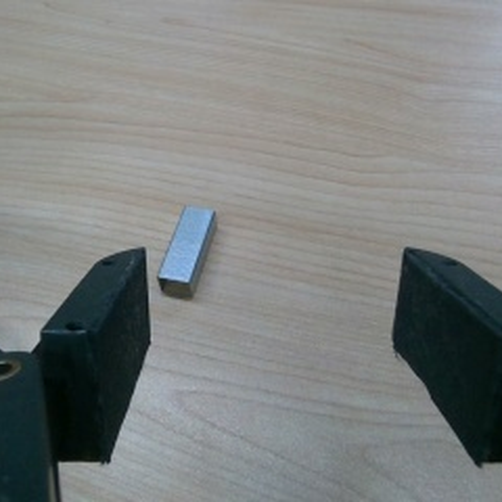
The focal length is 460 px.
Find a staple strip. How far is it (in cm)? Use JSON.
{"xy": [189, 249], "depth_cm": 17.0}
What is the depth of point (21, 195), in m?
0.205
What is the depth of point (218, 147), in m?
0.217
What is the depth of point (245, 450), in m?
0.136
